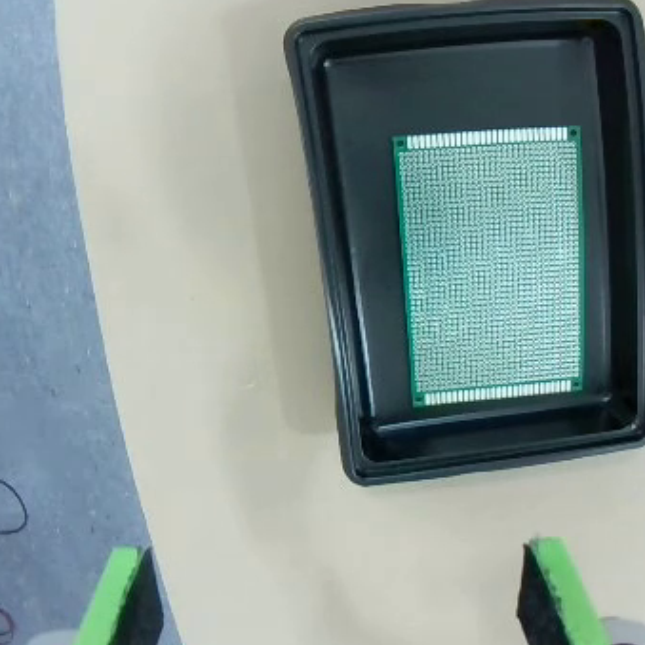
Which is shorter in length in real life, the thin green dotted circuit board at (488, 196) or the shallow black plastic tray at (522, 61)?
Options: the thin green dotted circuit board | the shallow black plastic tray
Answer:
the thin green dotted circuit board
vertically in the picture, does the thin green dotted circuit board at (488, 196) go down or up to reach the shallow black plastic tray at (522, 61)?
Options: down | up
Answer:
up
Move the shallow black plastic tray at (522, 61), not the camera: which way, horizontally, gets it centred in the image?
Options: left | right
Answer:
left
